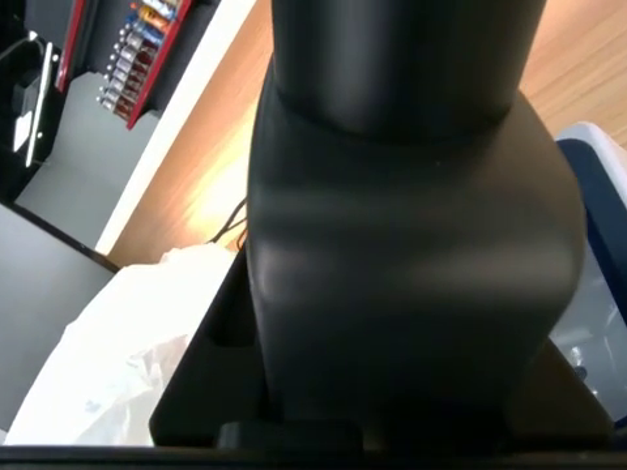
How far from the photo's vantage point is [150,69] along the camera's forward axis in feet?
6.55

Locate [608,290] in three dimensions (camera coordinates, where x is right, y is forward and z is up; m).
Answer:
(0.080, 0.114, -0.015)

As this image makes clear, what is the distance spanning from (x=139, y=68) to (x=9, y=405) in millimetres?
1689

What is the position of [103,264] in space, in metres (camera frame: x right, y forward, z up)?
(-0.275, 0.571, -0.039)

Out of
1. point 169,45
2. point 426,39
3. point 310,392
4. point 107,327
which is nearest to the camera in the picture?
point 426,39

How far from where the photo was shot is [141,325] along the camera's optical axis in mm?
338

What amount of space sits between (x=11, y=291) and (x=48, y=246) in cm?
11.6

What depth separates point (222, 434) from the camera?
0.218 feet

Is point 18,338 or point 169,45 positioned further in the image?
point 169,45

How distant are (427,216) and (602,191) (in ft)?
0.34

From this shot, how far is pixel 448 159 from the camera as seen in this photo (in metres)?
0.05

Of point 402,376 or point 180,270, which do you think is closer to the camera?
point 402,376

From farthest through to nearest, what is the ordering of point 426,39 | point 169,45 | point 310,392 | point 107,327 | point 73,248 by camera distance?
1. point 169,45
2. point 73,248
3. point 107,327
4. point 310,392
5. point 426,39

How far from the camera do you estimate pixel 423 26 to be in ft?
0.14

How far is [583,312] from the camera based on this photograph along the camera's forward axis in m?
0.12

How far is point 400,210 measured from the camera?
49 mm

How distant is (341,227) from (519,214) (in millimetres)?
20

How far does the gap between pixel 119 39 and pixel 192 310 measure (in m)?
2.04

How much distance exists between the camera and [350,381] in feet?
0.21

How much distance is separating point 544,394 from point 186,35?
7.020ft

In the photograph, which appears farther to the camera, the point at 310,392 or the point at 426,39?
the point at 310,392

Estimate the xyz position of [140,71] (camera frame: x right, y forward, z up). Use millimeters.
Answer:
(-806, 2022, 766)

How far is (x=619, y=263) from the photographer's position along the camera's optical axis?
113 millimetres
